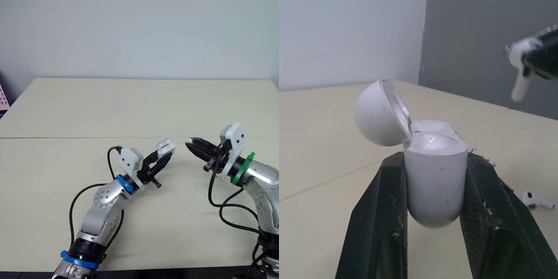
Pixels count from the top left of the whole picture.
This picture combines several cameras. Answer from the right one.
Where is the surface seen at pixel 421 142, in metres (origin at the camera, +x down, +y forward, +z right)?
(0.001, 0.076, 0.001)

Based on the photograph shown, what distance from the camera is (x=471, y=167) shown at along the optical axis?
0.249 ft

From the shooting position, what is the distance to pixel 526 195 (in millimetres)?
269

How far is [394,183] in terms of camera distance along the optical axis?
6.8cm

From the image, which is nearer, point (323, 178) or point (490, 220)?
point (490, 220)

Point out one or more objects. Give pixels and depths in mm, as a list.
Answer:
- well [434,140]: 75 mm

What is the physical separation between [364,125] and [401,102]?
0.052ft

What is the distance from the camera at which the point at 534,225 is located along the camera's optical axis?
0.06m

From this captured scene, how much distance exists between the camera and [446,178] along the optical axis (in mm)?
71

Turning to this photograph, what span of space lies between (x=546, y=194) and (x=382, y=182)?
0.875 ft

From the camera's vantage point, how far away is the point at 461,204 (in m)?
0.08

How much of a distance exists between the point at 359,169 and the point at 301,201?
8.1 cm

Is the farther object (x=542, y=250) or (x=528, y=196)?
(x=528, y=196)

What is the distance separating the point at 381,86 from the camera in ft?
0.24

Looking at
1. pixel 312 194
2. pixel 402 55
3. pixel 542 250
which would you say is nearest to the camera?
pixel 542 250

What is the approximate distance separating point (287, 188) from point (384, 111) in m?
0.21

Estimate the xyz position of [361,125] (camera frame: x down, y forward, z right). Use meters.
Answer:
(-0.005, 0.078, -0.019)

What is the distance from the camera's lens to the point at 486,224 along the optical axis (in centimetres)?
6.1
